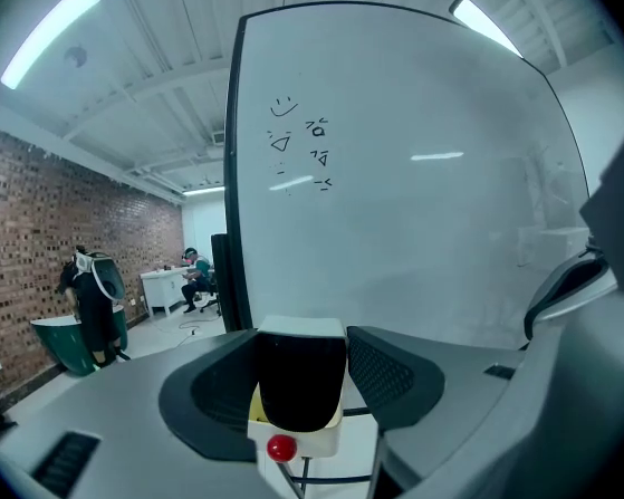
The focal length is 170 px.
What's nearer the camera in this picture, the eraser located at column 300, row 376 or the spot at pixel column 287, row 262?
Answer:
Going with the eraser located at column 300, row 376.
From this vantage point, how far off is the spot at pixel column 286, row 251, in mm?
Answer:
215 millimeters.
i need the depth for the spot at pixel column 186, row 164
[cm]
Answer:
Its depth is about 249.5 centimeters.
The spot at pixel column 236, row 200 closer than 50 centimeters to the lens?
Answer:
yes
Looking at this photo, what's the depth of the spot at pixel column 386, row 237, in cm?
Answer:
About 20.5 centimeters.
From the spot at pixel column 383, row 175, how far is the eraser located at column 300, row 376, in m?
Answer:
Close to 0.228 meters.
